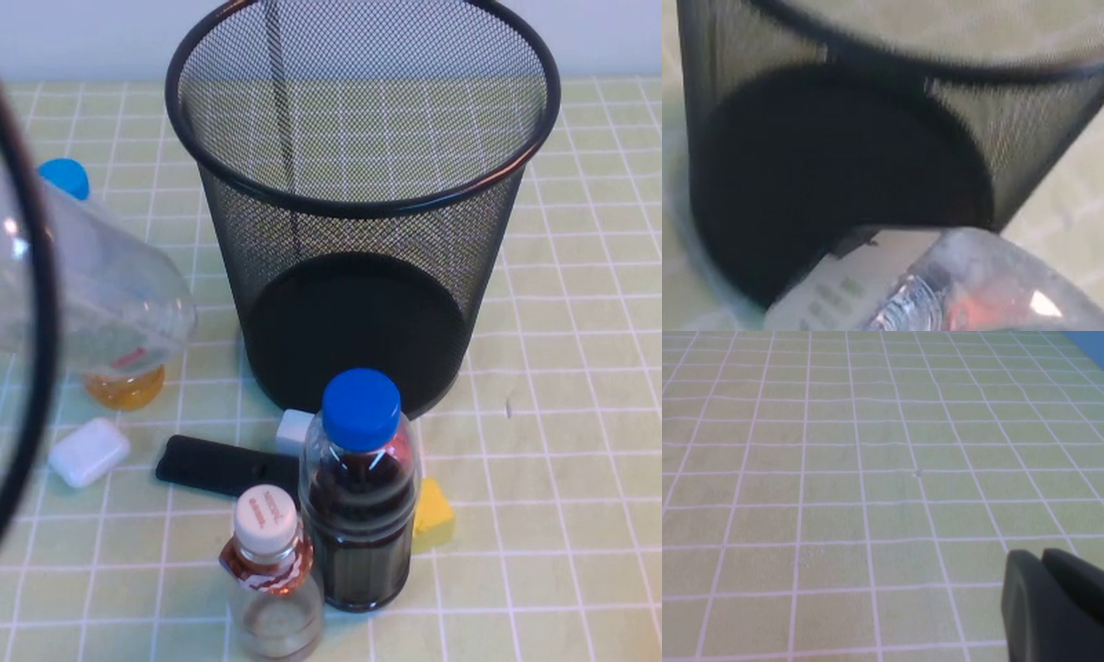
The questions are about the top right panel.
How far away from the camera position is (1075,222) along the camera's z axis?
0.627m

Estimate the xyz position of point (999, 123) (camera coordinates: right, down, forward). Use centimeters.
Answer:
(4.3, -1.5, 37.8)

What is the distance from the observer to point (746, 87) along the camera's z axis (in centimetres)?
39.9

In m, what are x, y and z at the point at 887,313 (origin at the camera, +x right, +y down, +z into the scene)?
(0.001, 0.027, 0.179)

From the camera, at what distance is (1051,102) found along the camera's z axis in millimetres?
371

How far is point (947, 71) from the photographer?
32.6cm

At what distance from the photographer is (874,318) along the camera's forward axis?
180 millimetres

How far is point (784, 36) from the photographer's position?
1.123 feet

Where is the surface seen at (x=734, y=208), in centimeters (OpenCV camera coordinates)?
(-7.5, 2.2, 49.7)

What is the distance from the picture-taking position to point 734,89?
1.330 feet

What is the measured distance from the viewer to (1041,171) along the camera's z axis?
1.472 feet

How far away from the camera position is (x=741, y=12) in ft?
1.159
